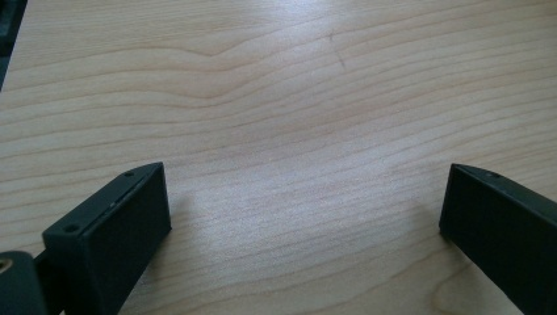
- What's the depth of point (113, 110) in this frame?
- 11.6 cm
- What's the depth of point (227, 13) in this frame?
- 14.3 cm
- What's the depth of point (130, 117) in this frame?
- 11.4 cm
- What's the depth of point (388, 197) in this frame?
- 9.9 cm
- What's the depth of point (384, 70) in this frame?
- 12.6 cm
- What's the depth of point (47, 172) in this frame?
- 10.3 cm
